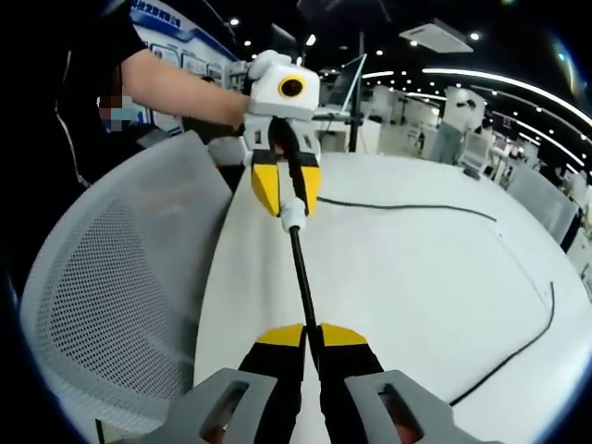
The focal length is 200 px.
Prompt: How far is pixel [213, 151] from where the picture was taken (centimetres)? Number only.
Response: 124.7

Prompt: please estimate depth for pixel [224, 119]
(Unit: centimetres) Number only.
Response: 26.8

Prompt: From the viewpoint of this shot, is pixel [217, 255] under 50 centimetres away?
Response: yes

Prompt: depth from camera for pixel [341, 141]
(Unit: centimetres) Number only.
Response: 213.6

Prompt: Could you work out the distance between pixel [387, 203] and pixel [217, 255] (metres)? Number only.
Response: 0.329

